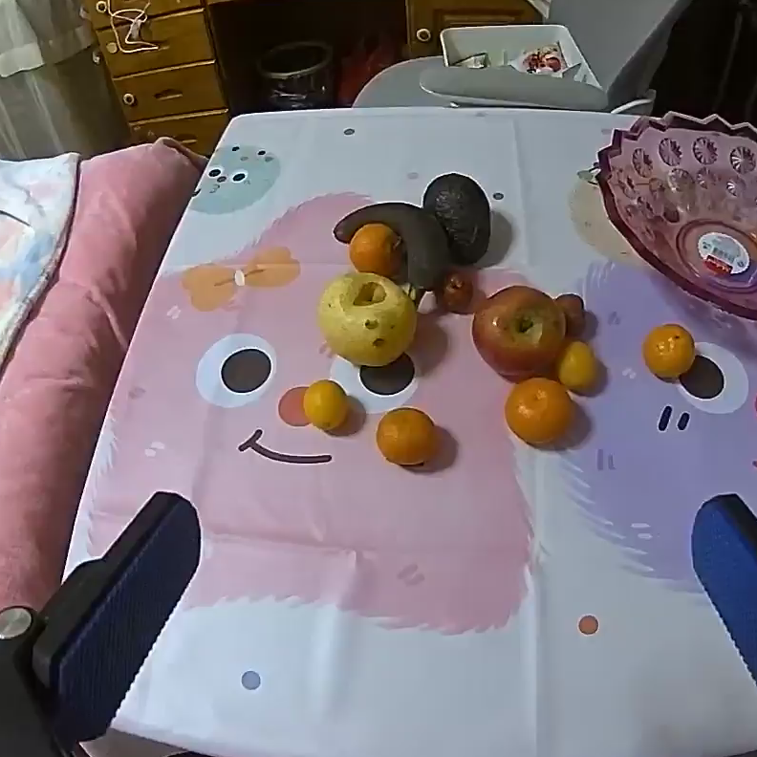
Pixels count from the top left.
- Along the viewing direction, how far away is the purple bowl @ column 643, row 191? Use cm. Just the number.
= 52.1
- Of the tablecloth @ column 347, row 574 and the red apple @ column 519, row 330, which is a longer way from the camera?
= red apple
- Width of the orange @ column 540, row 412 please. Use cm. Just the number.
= 4.8
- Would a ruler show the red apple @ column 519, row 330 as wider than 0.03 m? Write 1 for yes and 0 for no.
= 1
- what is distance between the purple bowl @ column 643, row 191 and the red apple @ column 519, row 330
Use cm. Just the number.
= 21.9
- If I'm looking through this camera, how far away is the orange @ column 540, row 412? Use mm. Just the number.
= 384
